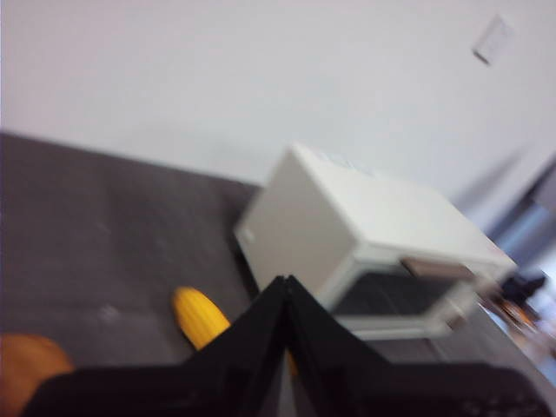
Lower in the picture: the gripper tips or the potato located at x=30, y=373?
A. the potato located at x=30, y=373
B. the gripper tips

A

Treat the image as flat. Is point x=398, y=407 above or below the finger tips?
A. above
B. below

B

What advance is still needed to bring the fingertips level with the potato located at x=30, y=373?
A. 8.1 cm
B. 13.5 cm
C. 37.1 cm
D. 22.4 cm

B

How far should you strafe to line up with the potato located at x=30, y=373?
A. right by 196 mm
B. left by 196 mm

B

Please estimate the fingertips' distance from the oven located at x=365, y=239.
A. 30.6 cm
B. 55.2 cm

A

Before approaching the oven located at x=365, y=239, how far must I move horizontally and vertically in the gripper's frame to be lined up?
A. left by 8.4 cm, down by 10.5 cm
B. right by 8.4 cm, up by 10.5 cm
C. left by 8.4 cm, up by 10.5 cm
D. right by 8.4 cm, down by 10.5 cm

D

